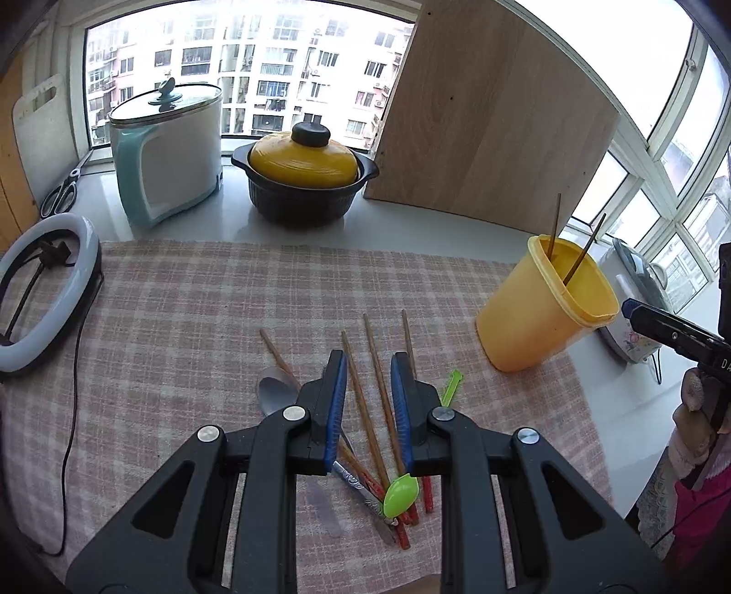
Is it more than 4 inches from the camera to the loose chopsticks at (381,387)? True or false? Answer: true
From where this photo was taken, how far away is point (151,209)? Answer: roughly 10.3 inches
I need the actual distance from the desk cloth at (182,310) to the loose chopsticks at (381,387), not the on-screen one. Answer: roughly 8.4 inches
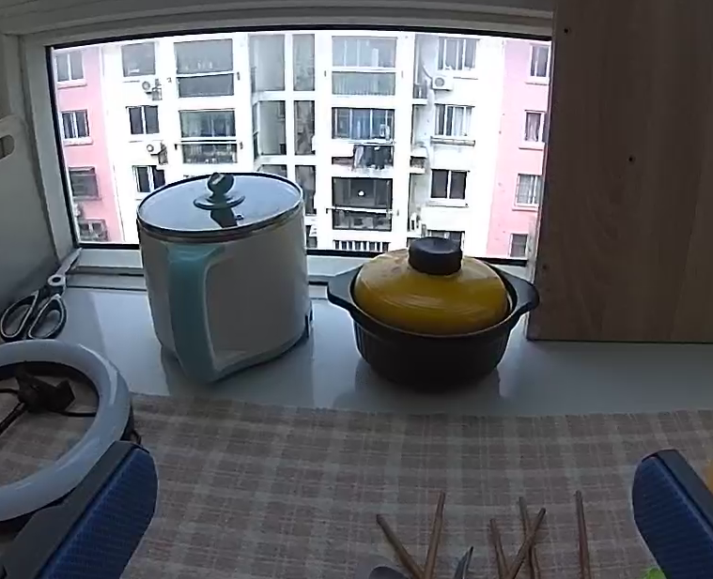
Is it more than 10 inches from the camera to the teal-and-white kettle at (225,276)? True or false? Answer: true
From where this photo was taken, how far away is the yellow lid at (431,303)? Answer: roughly 19.7 inches
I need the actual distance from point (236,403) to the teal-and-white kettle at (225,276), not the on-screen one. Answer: roughly 4.6 inches
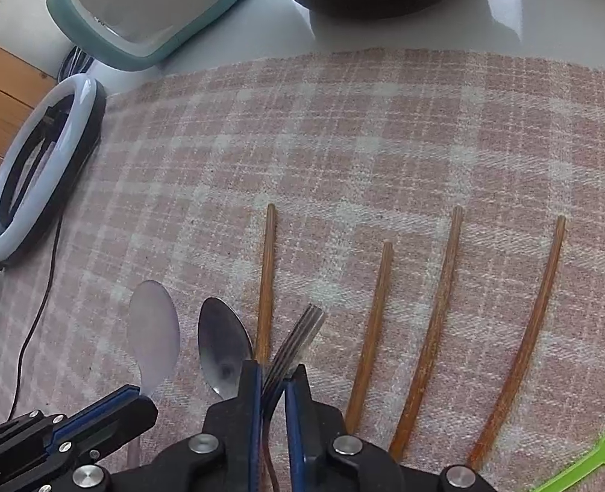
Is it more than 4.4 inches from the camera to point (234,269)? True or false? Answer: true
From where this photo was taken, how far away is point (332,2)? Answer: roughly 8.0 inches
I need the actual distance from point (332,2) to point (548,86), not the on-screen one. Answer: roughly 5.6 inches
